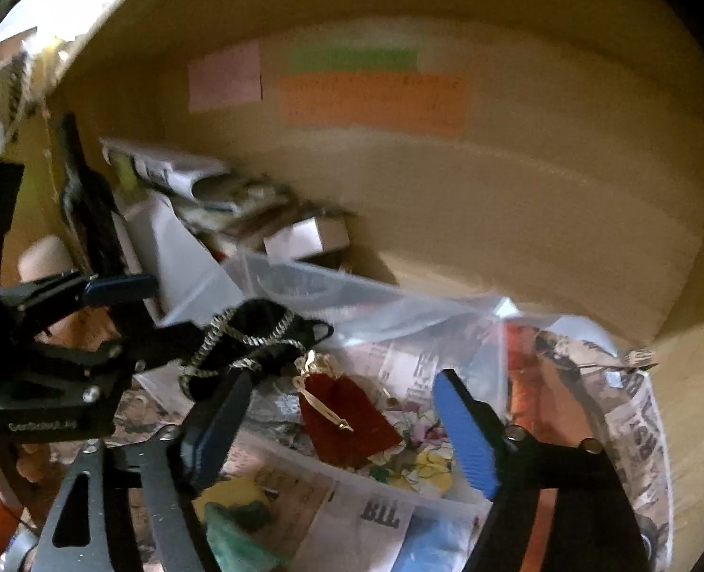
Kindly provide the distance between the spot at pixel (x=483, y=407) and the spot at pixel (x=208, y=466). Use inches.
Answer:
3.4
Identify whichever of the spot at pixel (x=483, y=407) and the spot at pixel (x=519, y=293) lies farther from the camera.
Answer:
spot at pixel (x=519, y=293)
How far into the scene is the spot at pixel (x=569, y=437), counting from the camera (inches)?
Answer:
7.5
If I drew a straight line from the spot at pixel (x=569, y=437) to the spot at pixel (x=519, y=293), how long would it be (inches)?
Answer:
6.6
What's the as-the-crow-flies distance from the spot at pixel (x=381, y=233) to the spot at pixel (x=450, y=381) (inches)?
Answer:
10.0
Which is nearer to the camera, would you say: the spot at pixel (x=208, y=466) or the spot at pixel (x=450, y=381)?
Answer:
spot at pixel (x=208, y=466)
